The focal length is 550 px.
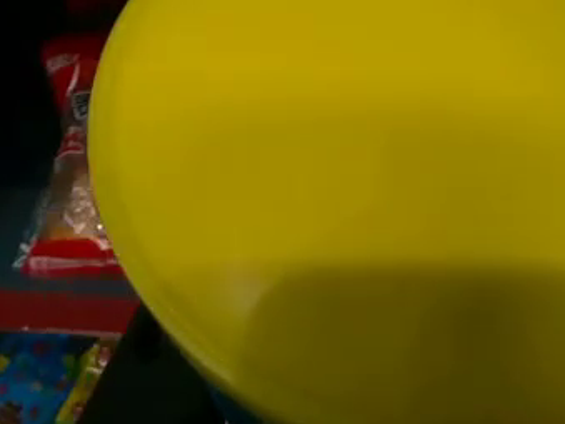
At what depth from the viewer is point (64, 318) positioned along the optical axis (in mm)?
519

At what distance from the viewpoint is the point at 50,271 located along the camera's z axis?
0.520 meters

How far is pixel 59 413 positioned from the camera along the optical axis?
2.660ft

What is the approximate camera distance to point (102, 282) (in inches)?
20.10

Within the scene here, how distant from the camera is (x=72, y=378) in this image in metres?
0.848

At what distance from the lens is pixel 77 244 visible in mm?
513

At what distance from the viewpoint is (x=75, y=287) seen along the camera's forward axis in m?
0.514

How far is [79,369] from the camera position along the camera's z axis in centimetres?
85.7
